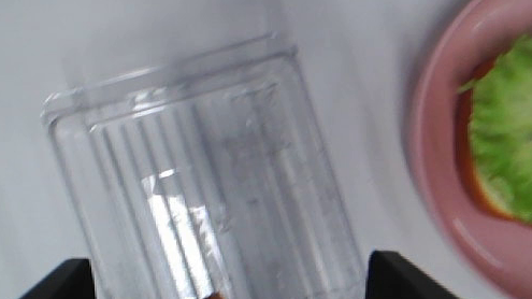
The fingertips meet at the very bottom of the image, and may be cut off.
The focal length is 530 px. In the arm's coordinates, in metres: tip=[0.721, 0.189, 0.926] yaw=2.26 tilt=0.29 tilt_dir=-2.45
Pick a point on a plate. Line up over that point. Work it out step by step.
Plate: pixel (526, 259)
Going straight down, the gripper lands at: (220, 183)
Error right in the image: about 0.178 m
Error up in the image: about -0.040 m
Image right, in the arm's axes = (cos(yaw), sin(yaw)) = (cos(2.26), sin(2.26)) = (-0.636, 0.772)
Image up, in the arm's axes = (-sin(yaw), cos(yaw)) = (-0.772, -0.636)
Move = error right * image right + error up * image up = 0.178 * (-0.636, 0.772) + (-0.040) * (-0.772, -0.636) = (-0.082, 0.163) m
New position = tip + move = (0.721, 0.189) + (-0.082, 0.163) = (0.639, 0.352) m
Length of the move = sqrt((-0.082)^2 + 0.163^2) = 0.182 m
Already lined up (within 0.02 m)? 0.182 >= 0.02, so no
